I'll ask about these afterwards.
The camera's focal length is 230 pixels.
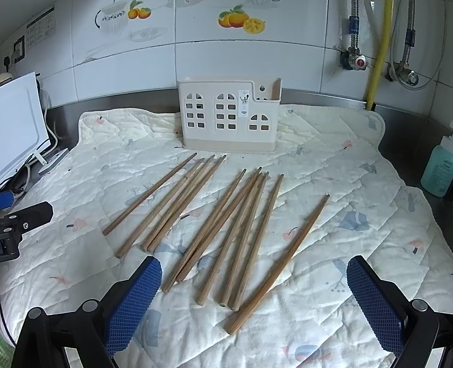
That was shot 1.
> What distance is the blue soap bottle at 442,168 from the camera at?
About 294 millimetres.
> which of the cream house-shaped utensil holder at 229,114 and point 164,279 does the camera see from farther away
The cream house-shaped utensil holder at 229,114.
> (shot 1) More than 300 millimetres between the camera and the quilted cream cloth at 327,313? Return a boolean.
False
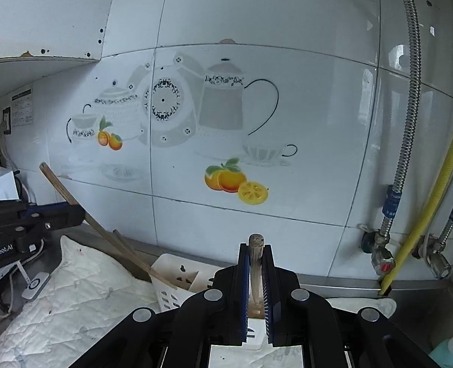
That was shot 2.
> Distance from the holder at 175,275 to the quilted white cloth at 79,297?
About 261 millimetres.
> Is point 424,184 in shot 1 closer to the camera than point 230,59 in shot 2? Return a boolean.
False
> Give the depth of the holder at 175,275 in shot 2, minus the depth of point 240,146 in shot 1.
-71 millimetres.
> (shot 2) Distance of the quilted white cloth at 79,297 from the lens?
About 385 millimetres.
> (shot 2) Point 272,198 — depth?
About 340 millimetres.
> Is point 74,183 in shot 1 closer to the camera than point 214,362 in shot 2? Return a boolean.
False
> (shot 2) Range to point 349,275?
About 353 millimetres.
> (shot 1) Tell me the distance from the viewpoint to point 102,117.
About 525 millimetres.
